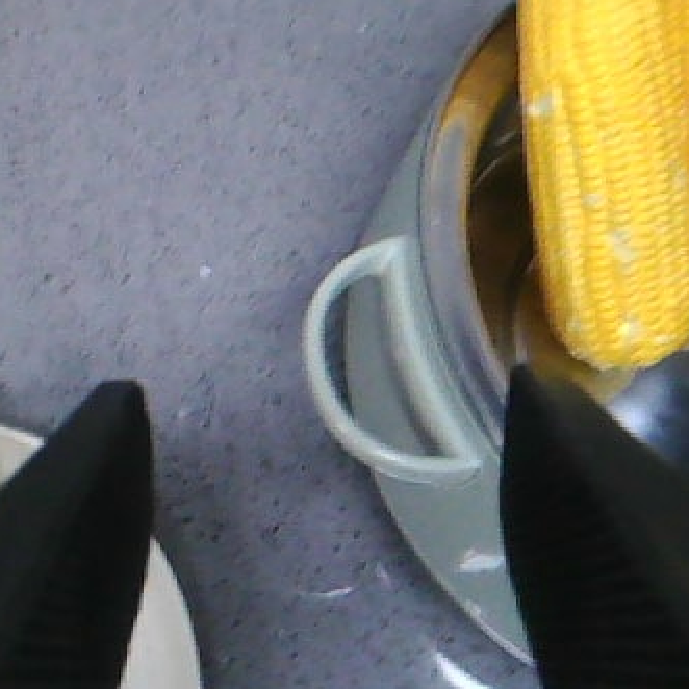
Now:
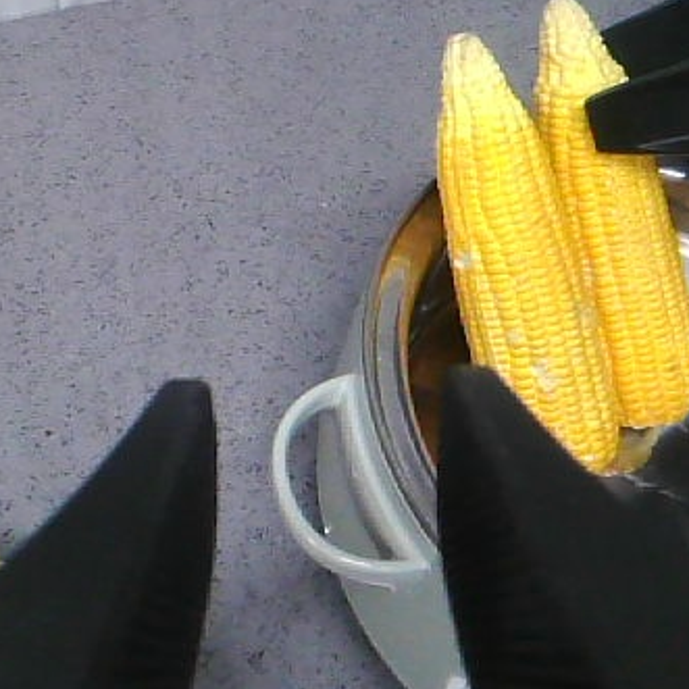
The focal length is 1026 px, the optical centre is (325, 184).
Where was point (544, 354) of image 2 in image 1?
[626, 222]
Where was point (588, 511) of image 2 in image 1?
on the gripper
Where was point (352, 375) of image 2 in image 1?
[402, 239]
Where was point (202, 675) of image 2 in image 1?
[214, 546]
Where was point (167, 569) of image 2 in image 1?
on the gripper
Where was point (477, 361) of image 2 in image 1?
[542, 225]
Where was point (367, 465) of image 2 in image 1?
[412, 352]
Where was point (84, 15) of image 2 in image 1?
out of view
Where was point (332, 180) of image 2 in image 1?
out of view
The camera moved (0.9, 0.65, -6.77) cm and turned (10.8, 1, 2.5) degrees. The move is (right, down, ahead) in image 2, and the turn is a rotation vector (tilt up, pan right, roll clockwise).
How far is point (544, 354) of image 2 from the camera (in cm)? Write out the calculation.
Same point in image 1: (626, 222)
Lens distortion: small
With the camera's turn undone = (626, 222) rotated by (-10.8, -1, -2.5) degrees = (619, 405)
Parallax in x = 619 - 544 = 75 px
Pixels from centre = 619 - 325 = 294 px
Depth = (focal length * move right - pixels from centre * move ahead) / parallax = (1026 * 0.9 - 294 * (-6.77)) / 75 = (923.4 - (-1990.38)) / 75 = 2913.78 / 75 = 38.9 cm
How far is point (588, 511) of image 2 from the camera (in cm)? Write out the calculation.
Same point in image 1: it moves with the camera, so can't triangulate
Estimated depth ~ 8.6 cm
